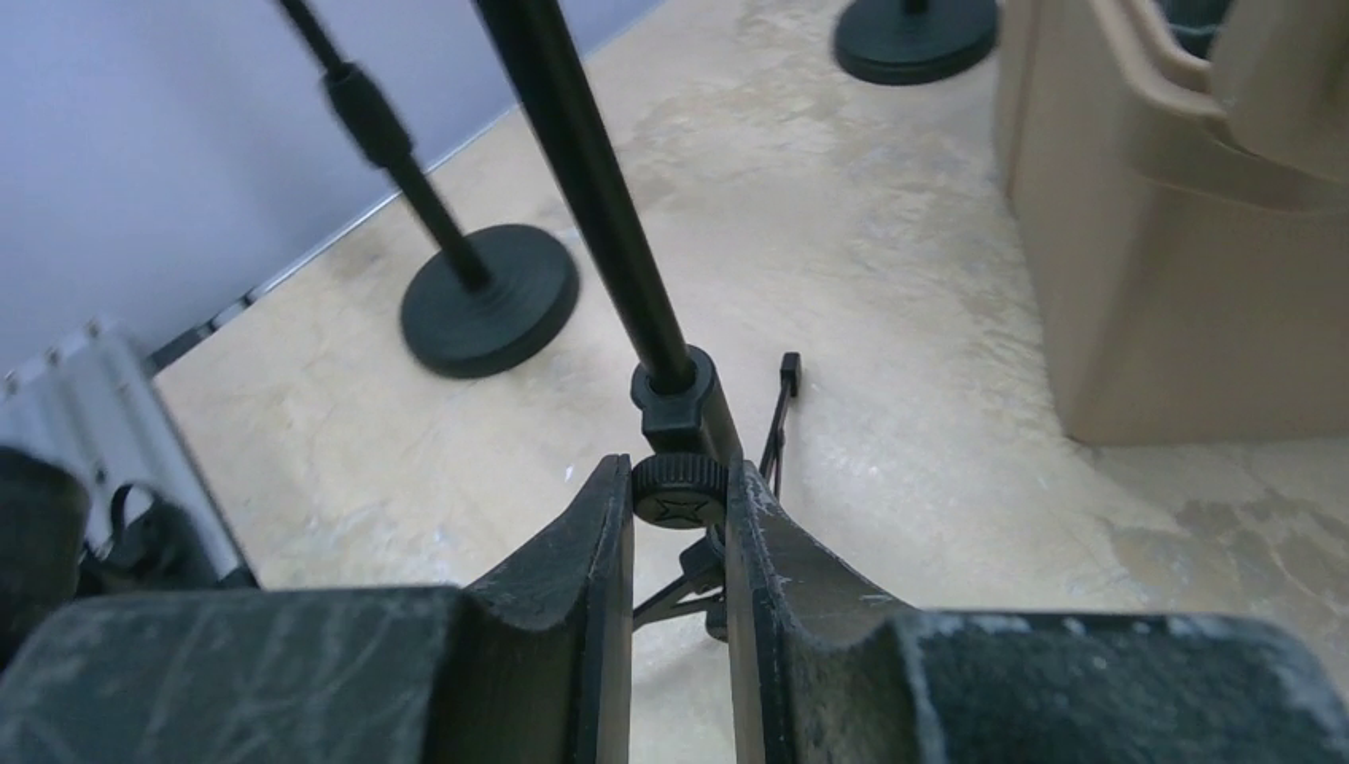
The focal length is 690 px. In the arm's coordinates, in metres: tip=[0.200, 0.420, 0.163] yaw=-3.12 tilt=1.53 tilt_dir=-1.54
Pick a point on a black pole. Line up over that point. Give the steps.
Black pole: pixel (638, 306)
Going straight down, the gripper lands at: (678, 513)
Gap right in the image ≈ 0.000 m
Gap up in the image ≈ 0.029 m
Image right, in the arm's axes = (cos(yaw), sin(yaw)) = (cos(-3.12), sin(-3.12)) = (-1.000, -0.022)
Image up, in the arm's axes = (-sin(yaw), cos(yaw)) = (0.022, -1.000)
Move = gap right · image right + gap up · image up = 0.000 · (-1.000, -0.022) + 0.029 · (0.022, -1.000) = (0.001, -0.029) m
Goal = tip + move = (0.200, 0.420) + (0.001, -0.029) = (0.201, 0.391) m
Length of the move = √(0.001² + (-0.029)²) = 0.029 m
Lined up to begin with (within 0.02 m)? 0.029 ≥ 0.02, so no
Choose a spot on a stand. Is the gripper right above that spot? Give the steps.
Stand: pixel (489, 301)
Going straight down, the gripper lands at: (678, 513)
Gap right in the image ≈ -0.136 m
Gap up in the image ≈ 0.217 m
Image right, in the arm's axes = (cos(yaw), sin(yaw)) = (cos(-3.12), sin(-3.12)) = (-1.000, -0.022)
Image up, in the arm's axes = (-sin(yaw), cos(yaw)) = (0.022, -1.000)
Move = gap right · image right + gap up · image up = -0.136 · (-1.000, -0.022) + 0.217 · (0.022, -1.000) = (0.141, -0.214) m
Goal = tip + move = (0.200, 0.420) + (0.141, -0.214) = (0.341, 0.206) m
Length of the move = √(0.141² + (-0.214)²) = 0.256 m
Lined up (within 0.02 m)? 0.256 ≥ 0.02, so no
